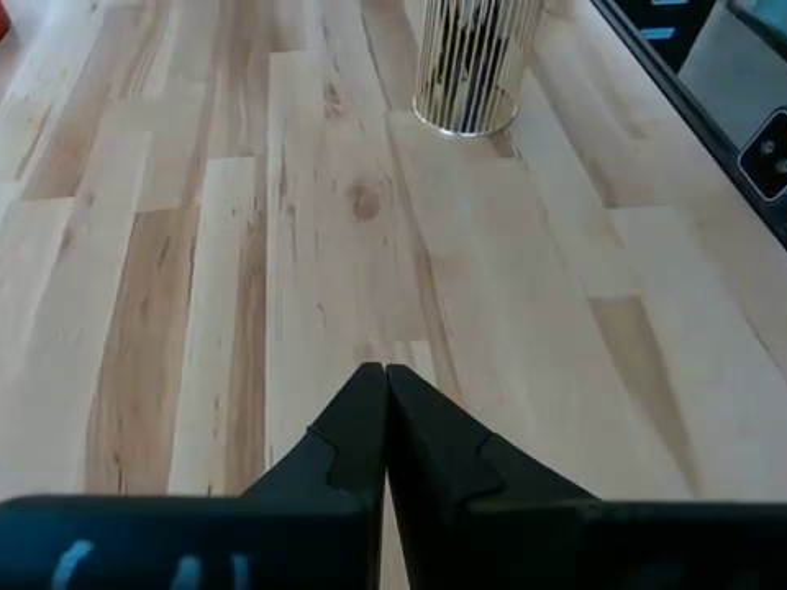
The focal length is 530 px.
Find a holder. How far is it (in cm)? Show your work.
Position in the image: (474, 61)
Opposite edges: (418, 57), (524, 71)
Size in pixels = sqrt((524 - 418)^2 + (71 - 57)^2) = 107 px
Actual size: about 7.5 cm
Distance from the camera = focal length * actual size / size in pixels = 530 * 7.5 / 107 = 37.1 cm
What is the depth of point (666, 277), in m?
0.311
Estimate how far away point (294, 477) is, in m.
0.061
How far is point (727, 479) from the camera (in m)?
0.240
